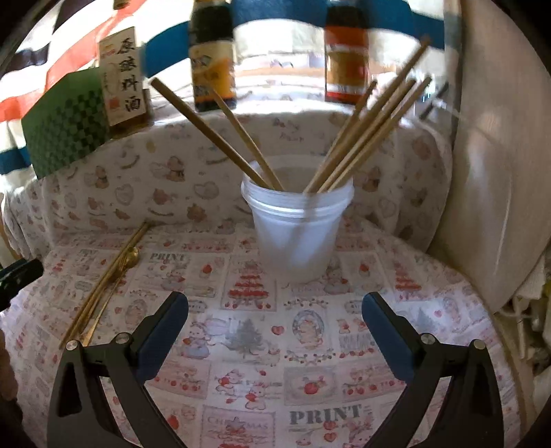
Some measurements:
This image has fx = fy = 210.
> Give me the range from the camera to the spot at x=162, y=350. (in m) Digits only.
0.070
> Distance of the spot at x=235, y=119 from the lens? (in m) Digits only.
0.173
> For my depth test, please say which of the spot at x=392, y=223 and the spot at x=222, y=260 is the farther object.
spot at x=392, y=223
> How far would I have to move to get from the spot at x=222, y=260 to the spot at x=358, y=231 in a straight line? (in m) Digits only.
0.181
> What's the z-distance of the spot at x=353, y=226 from the camera? (in m) Digits only.
0.283
> distance camera the spot at x=358, y=231
(in m) Digits only.
0.274
> What depth would a depth sensor at the camera report for the spot at x=319, y=315? (in m) Digits only.
0.180
